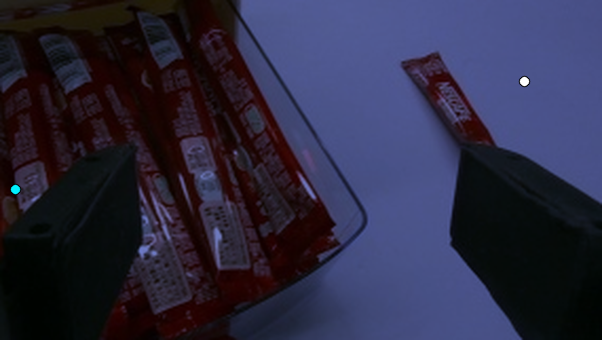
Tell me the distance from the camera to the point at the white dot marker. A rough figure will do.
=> about 0.33 m
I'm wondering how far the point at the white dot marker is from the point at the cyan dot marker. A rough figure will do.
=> about 0.32 m
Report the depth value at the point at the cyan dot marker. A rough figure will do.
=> about 0.16 m
